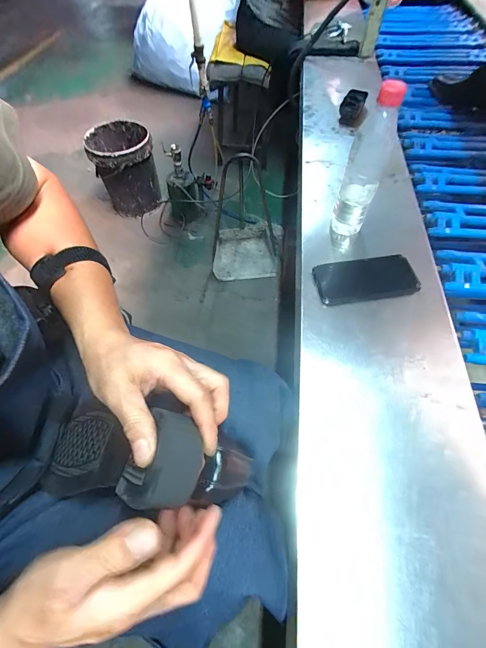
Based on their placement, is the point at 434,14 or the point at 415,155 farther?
the point at 434,14

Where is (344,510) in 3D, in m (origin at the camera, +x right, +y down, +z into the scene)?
(0.118, 0.216, 0.343)

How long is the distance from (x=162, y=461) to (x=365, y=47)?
1497 mm

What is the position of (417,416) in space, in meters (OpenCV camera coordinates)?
(0.233, 0.123, 0.395)

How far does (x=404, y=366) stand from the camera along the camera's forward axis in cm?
43.4

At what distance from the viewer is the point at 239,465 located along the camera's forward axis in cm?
27.1

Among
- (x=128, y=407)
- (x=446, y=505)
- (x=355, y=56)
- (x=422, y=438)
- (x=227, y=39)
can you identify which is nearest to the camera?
(x=128, y=407)

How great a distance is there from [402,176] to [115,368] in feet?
2.532

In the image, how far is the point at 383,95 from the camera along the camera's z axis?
40.7cm

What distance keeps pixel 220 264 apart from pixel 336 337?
4.160 feet

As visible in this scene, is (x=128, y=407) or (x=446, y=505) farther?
(x=446, y=505)

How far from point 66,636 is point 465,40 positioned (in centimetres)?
201.9

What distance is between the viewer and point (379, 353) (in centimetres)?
44.3

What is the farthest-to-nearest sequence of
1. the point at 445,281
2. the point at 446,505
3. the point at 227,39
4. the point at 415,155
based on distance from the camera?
1. the point at 227,39
2. the point at 415,155
3. the point at 445,281
4. the point at 446,505

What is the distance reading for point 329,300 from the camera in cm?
48.8

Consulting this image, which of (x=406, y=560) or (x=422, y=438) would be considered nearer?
(x=406, y=560)

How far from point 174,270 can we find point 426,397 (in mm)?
1485

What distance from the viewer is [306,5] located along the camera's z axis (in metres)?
1.568

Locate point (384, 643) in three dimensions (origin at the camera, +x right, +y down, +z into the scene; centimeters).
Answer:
(13.6, 30.8, 28.5)

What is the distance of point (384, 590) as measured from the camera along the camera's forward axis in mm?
303

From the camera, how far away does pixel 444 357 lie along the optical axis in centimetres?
44.2

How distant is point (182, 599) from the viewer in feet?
0.716

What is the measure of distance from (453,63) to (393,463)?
58.30 inches
